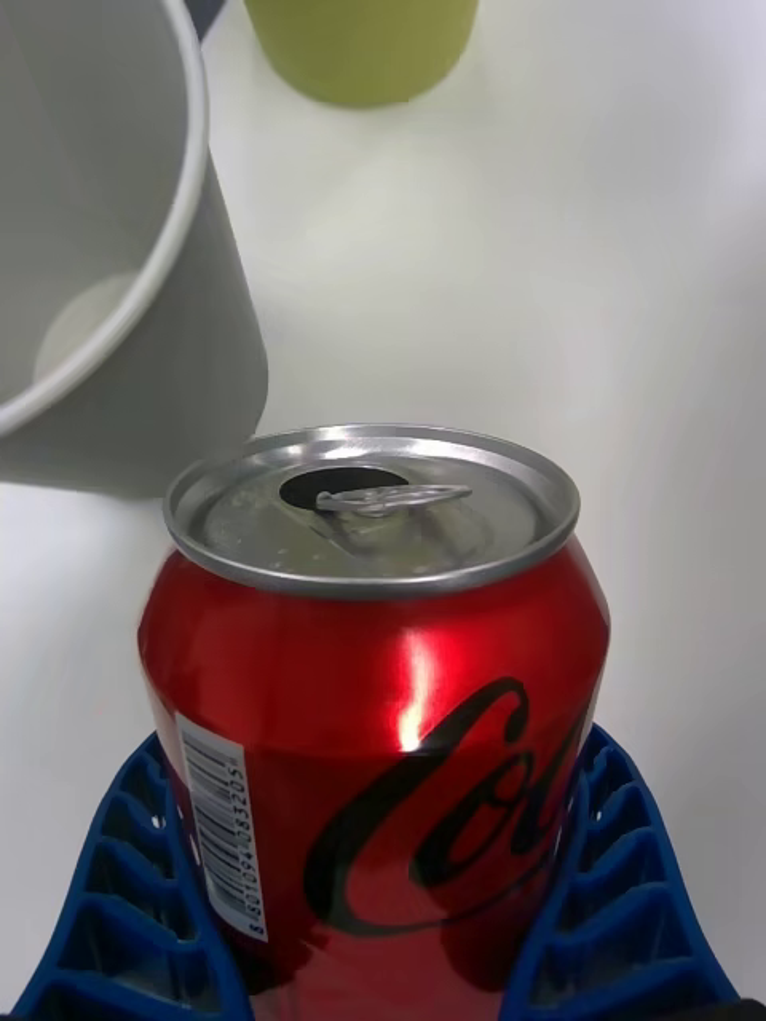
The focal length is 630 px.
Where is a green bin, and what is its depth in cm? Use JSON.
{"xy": [359, 43], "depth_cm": 38.0}
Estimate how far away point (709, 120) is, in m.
0.44
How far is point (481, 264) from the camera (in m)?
0.42
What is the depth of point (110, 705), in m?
0.38
